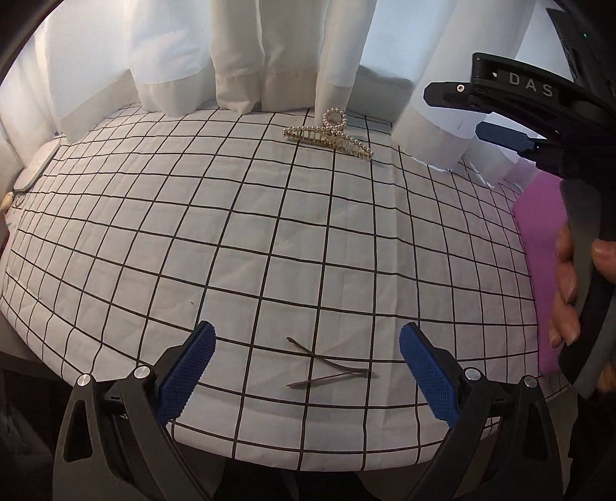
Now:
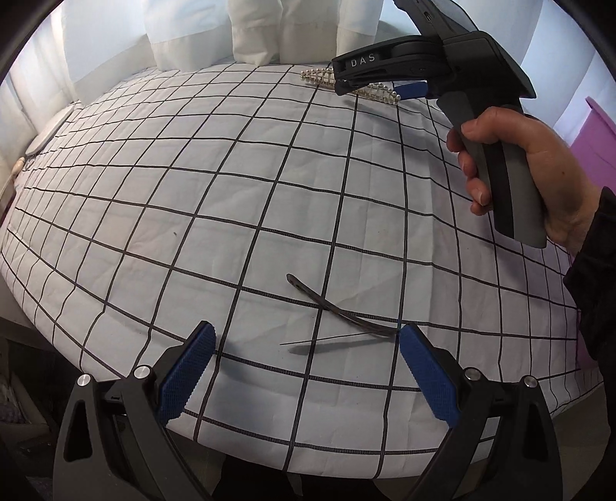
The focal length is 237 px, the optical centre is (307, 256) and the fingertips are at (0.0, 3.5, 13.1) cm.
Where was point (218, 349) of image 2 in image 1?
[240, 391]
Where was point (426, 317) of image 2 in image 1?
[390, 356]
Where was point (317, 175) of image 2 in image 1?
[302, 245]
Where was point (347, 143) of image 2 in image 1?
[326, 210]
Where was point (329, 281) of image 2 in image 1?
[317, 336]
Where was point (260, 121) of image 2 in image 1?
[249, 188]
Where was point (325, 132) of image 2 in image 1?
[307, 198]
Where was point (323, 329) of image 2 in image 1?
[315, 372]
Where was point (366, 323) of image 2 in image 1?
[345, 367]
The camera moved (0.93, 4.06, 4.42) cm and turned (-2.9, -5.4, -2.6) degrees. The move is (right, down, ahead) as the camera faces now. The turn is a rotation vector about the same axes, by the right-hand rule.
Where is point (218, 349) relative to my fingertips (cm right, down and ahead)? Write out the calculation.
In image 1: (240, 391)
Lens distortion: too large to triangulate
Depth ≈ 11.6 cm
Right of the camera ≈ -4.9 cm
Down from the camera ≈ 5.1 cm
Offset = (right, down, depth) − fingertips = (-4.9, 5.1, 11.6) − (0.0, 3.5, 13.1) = (-4.9, 1.6, -1.5) cm
Is that point where the fingertips would close? maybe
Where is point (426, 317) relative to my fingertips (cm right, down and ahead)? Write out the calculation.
In image 1: (390, 356)
Lens distortion: too large to triangulate
Depth ≈ 13.1 cm
Right of the camera ≈ 7.5 cm
Down from the camera ≈ 3.8 cm
Offset = (right, down, depth) − fingertips = (7.5, 3.8, 13.1) − (0.0, 3.5, 13.1) = (7.5, 0.3, 0.0) cm
Is that point where the fingertips would close? no
